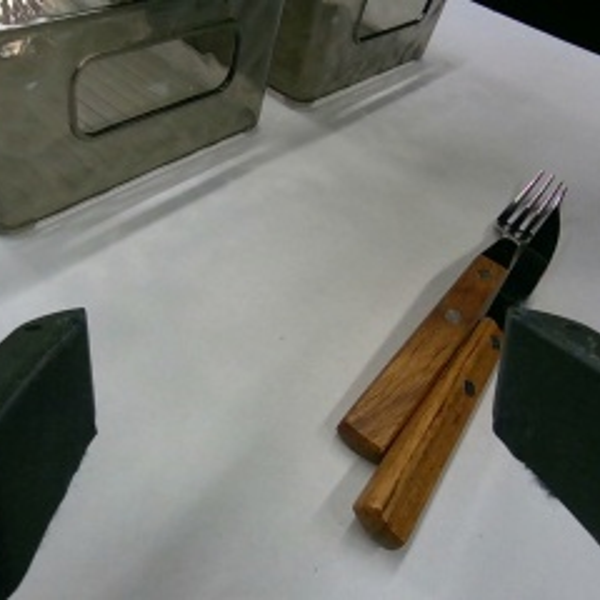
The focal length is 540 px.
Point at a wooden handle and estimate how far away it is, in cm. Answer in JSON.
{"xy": [401, 486], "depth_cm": 14.7}
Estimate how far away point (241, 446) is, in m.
0.164
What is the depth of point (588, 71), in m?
0.429
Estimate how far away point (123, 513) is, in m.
0.145
